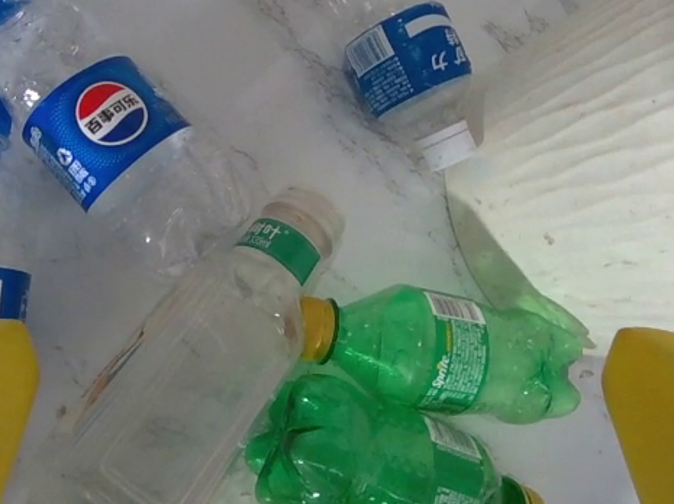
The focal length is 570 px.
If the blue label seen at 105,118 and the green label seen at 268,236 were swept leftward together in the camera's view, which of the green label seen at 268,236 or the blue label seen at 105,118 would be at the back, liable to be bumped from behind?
the green label

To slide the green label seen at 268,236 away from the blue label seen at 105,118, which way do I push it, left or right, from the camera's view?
right

